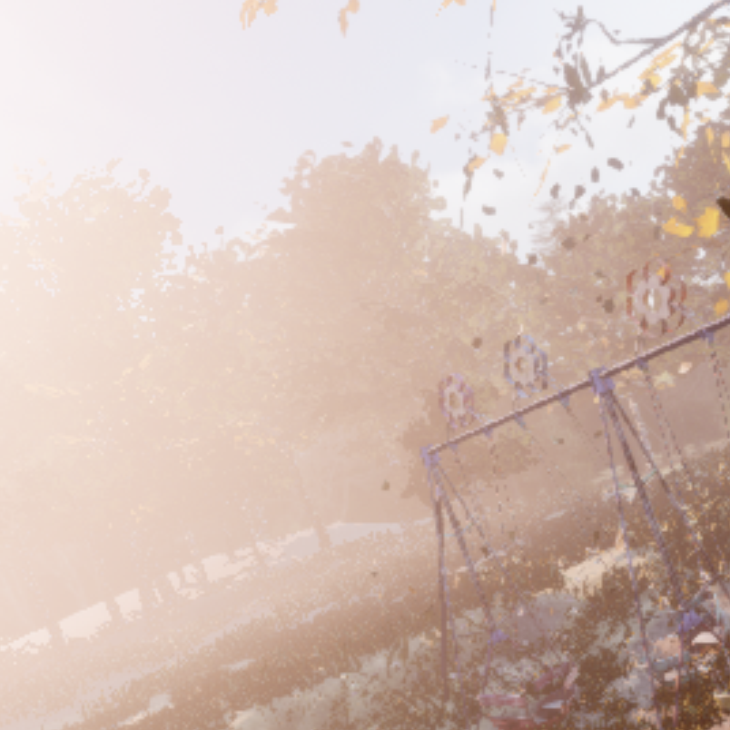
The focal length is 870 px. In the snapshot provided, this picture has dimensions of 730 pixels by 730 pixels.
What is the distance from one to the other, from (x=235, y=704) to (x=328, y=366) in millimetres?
30663

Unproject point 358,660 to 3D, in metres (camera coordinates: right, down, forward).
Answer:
(-0.10, 8.92, 25.51)

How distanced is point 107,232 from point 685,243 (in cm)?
4680

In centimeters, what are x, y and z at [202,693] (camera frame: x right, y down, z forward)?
(-547, 1166, 3077)

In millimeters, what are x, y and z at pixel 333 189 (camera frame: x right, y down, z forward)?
(-1501, -11411, 62466)

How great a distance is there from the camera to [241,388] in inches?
2853

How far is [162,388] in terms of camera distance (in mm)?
69088

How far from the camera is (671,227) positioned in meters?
27.2

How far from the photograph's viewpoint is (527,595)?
86.1ft

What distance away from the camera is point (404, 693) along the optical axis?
23974mm

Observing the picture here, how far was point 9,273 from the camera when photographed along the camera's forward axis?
2824 inches

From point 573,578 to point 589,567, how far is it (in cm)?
114

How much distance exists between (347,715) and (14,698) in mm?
37026

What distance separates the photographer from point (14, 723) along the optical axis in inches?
1924

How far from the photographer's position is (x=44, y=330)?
2828 inches

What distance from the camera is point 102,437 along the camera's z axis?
75.2 metres

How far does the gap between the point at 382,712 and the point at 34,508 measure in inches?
1634
